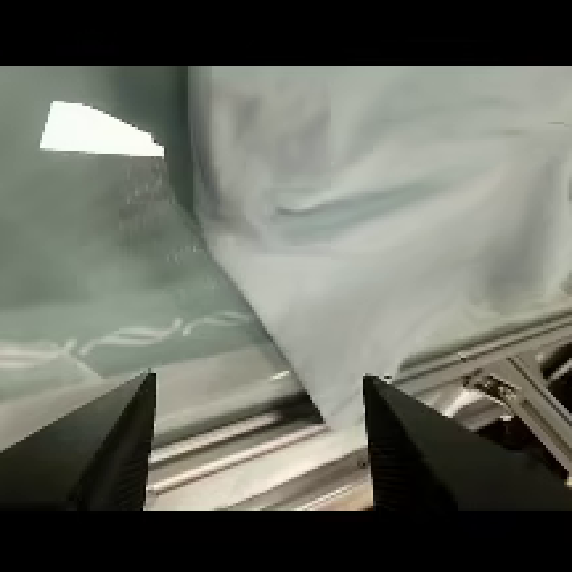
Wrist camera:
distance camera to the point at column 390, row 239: 25.4 centimetres
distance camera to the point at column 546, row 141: 26.8 centimetres
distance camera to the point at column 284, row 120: 16.7 centimetres
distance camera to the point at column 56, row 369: 19.2 centimetres
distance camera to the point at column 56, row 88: 12.6 centimetres
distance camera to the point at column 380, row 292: 28.3 centimetres
